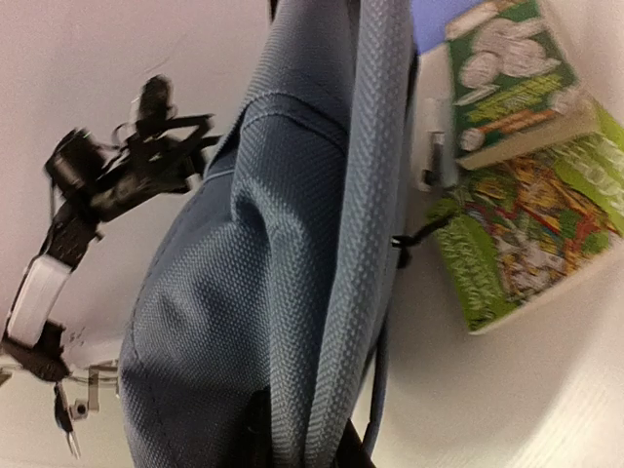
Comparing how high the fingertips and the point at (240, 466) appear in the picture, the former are higher.
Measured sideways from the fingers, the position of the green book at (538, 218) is 18.1 centimetres right.
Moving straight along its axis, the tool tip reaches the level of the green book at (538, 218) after 14.0 centimetres.
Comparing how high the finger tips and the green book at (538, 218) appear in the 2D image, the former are lower.
